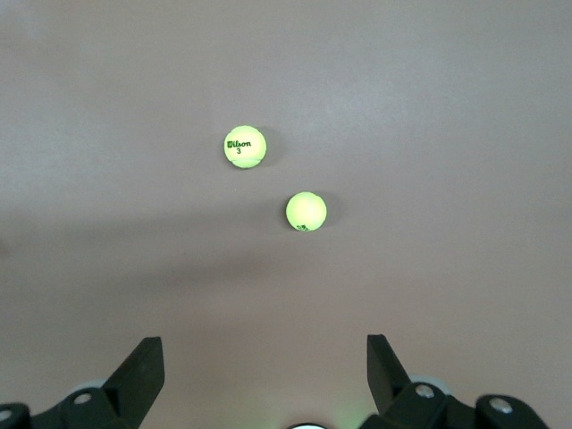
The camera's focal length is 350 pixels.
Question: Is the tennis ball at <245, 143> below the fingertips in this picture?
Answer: No.

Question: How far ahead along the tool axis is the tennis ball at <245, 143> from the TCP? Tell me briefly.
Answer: Something like 0.395 metres.

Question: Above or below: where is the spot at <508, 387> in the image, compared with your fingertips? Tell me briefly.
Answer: The spot at <508, 387> appears below the fingertips in the image.

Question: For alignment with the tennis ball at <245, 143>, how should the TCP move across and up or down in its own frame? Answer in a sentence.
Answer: The gripper should go 0.052 metres left and 0.128 metres up.

